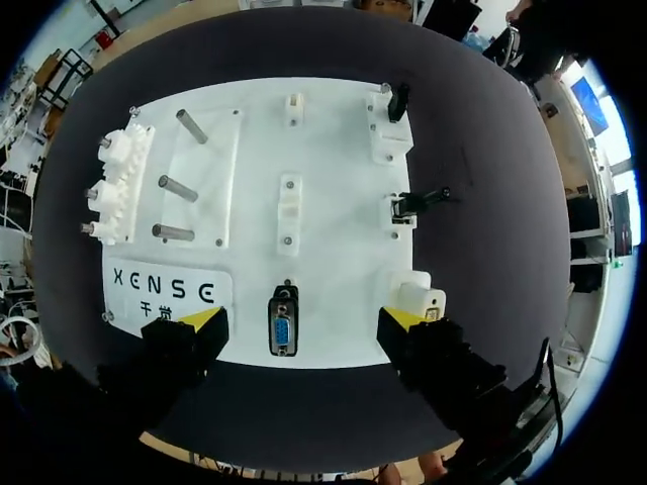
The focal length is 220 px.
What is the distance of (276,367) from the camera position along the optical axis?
0.143 m

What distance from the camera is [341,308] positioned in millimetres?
149

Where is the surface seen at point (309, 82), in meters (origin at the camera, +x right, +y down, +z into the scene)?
(-0.002, -0.144, 0.163)

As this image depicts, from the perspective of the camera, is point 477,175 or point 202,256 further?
point 477,175

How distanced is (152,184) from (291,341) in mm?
175

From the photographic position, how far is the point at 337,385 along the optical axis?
0.488 feet

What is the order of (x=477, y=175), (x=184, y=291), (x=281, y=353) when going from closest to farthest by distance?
(x=281, y=353), (x=184, y=291), (x=477, y=175)

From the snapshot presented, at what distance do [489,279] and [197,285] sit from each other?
27.2 cm

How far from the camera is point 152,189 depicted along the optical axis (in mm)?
150

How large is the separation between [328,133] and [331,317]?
0.467 ft

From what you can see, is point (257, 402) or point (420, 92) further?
point (420, 92)

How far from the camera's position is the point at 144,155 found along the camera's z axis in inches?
5.83

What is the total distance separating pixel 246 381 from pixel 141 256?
14.3 centimetres

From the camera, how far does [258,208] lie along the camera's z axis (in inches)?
5.99

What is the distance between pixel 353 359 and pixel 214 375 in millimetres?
121

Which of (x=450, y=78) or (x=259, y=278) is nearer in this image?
(x=259, y=278)

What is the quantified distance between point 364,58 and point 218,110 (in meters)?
0.172

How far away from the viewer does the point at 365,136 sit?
15.9cm

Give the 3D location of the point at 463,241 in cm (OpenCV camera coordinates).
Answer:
(14.1, 0.6, 16.3)

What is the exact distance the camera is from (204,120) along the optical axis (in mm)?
152

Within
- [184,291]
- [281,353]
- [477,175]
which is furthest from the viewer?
[477,175]

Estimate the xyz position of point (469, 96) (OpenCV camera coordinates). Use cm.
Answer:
(21.1, -18.7, 17.9)

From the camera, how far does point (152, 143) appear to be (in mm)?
153
